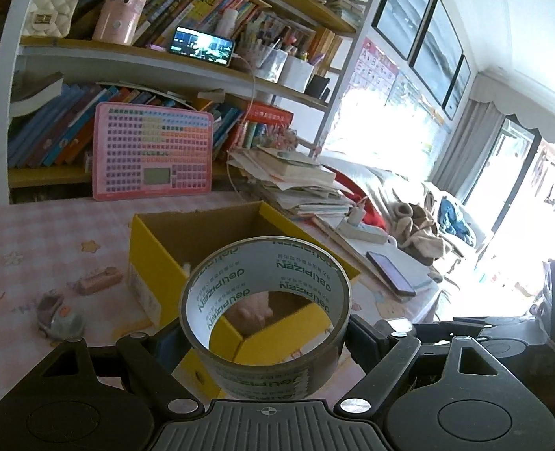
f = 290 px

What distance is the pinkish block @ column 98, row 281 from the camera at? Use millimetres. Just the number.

350

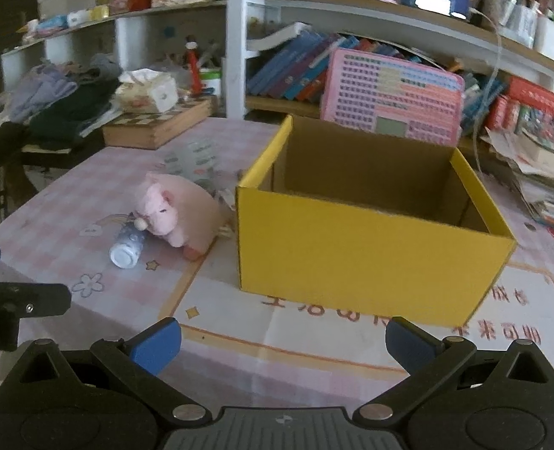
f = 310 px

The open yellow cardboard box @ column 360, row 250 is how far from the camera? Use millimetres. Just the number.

254

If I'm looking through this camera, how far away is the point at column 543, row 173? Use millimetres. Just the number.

450

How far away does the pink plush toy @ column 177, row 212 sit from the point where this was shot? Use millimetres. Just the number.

310

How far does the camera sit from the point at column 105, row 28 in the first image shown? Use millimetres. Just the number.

401

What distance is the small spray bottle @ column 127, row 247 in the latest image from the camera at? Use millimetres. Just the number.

318

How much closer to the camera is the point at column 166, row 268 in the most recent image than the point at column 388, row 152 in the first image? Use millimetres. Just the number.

1774

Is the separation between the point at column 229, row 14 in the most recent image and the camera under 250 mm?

No

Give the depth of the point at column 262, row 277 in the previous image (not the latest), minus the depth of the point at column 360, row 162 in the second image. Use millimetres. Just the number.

-272

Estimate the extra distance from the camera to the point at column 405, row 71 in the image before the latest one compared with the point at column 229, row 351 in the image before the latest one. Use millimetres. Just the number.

1451

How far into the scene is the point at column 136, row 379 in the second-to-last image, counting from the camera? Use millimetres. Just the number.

68

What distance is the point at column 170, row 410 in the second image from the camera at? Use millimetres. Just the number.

54

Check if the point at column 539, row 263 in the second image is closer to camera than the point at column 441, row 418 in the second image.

No

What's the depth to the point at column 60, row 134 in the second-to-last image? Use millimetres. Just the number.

506

